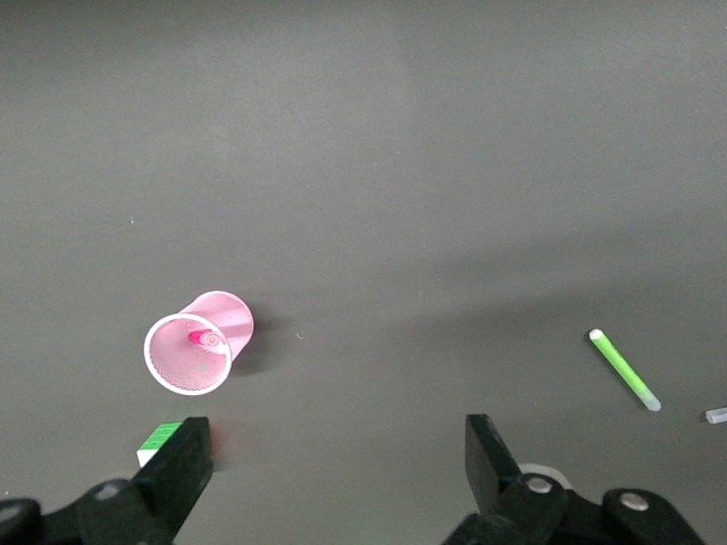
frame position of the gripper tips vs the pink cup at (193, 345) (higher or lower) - lower
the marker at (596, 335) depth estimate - 514 millimeters
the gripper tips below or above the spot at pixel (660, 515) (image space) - above
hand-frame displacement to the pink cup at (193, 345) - 197 millimeters to the left, 51 millimeters down, 355 millimeters forward
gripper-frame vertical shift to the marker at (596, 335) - 37 millimeters down
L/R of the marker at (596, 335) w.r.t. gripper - right
